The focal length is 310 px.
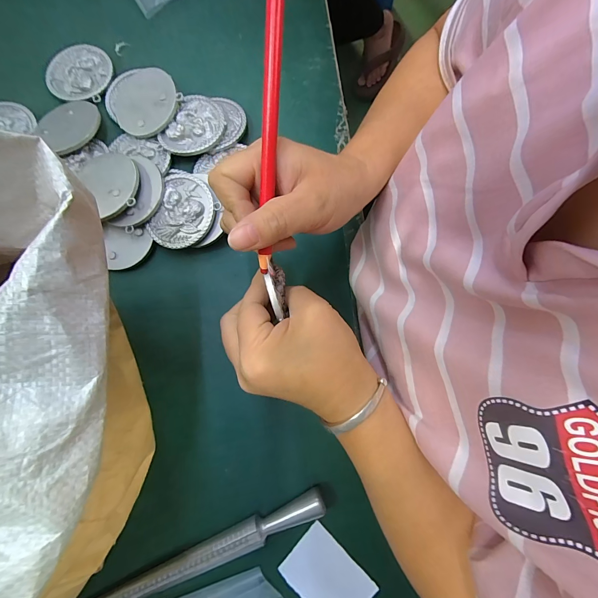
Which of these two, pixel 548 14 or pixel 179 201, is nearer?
pixel 548 14

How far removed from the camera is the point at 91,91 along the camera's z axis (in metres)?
0.352

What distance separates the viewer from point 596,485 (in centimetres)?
10.9

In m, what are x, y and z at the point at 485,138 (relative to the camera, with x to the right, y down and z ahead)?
(0.105, -0.090, 0.173)

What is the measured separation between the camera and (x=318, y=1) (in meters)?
0.397

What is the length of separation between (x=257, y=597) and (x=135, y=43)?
1.956 ft

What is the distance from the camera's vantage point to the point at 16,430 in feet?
0.399

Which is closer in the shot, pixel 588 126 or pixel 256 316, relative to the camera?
pixel 588 126

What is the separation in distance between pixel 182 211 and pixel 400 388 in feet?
0.845

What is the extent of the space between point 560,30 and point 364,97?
1215 mm

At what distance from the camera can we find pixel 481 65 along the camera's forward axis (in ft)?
0.546

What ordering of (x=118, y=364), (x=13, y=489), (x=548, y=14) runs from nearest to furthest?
(x=13, y=489), (x=548, y=14), (x=118, y=364)

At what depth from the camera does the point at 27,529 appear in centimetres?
12.0

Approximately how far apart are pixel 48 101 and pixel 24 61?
0.078 metres

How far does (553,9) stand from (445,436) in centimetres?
21.3

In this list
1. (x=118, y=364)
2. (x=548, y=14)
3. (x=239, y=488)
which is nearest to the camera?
(x=548, y=14)

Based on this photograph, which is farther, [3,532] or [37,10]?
[37,10]

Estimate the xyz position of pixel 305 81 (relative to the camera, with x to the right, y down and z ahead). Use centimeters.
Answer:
(0.8, -25.9, 36.7)

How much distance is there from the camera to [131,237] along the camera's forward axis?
12.48 inches

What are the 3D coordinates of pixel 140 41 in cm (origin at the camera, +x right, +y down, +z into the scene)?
(-19.3, -31.2, 37.2)

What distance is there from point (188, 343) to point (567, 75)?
319 millimetres

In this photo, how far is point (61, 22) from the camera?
0.372 meters

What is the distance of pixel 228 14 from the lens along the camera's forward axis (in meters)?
0.381
